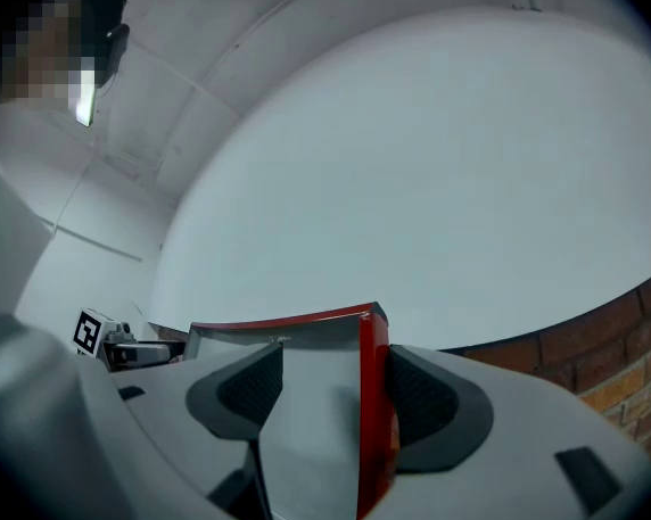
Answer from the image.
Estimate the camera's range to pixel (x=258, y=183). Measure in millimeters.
Looks like 393 millimeters.

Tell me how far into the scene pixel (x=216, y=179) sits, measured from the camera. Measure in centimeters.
Roughly 75.4 centimeters from the viewpoint.

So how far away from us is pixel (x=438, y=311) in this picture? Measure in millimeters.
I'd estimate 116 millimeters.

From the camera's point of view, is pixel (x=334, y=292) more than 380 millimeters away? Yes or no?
no

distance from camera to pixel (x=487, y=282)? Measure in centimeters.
The camera is 9.9 centimeters from pixel (x=487, y=282).

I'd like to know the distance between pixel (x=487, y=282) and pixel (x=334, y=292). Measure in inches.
Straight line: 5.5 inches.

